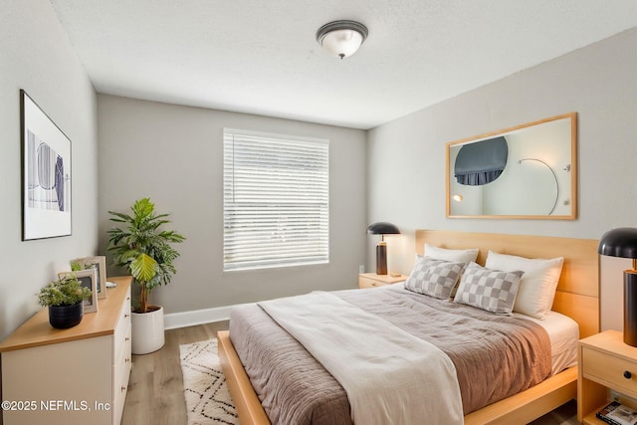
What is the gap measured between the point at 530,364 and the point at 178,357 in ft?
9.36

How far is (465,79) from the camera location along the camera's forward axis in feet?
9.98

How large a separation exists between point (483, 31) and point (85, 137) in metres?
3.31

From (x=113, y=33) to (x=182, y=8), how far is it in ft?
2.20

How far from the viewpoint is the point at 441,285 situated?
2.93 meters

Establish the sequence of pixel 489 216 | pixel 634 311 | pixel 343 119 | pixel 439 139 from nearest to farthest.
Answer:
pixel 634 311, pixel 489 216, pixel 439 139, pixel 343 119

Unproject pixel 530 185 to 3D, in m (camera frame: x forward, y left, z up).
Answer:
(2.81, -1.85, 0.23)

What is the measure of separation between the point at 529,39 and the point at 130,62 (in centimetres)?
314

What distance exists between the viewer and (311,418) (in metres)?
1.39

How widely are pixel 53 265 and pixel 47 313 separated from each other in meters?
0.31

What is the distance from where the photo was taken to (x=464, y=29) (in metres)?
2.23

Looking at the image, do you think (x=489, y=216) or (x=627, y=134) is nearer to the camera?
(x=627, y=134)

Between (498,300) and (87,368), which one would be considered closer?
(87,368)

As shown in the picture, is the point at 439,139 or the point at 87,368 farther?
the point at 439,139

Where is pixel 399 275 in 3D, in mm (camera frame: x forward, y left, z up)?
(4074, -1022, -790)

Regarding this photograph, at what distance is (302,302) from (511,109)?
8.40 feet

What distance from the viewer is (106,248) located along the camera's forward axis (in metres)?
3.44

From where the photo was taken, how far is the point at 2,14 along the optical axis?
4.44 ft

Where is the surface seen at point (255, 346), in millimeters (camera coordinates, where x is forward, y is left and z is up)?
(2074, 405, -862)

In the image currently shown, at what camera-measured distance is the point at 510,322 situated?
2.28 m

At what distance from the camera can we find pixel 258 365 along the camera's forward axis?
1946 mm

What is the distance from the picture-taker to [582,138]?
8.14 feet

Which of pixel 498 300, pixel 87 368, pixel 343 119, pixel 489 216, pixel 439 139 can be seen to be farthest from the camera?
pixel 343 119
